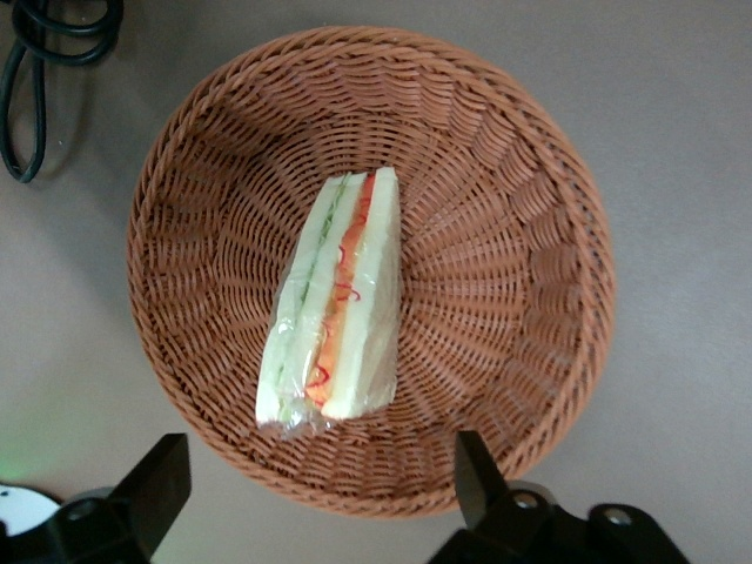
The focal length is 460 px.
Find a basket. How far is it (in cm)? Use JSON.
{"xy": [518, 247], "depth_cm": 27.6}
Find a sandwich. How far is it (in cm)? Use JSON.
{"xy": [335, 304], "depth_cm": 22.3}
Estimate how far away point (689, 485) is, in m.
0.303
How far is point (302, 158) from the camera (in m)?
0.292
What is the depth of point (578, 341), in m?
0.243
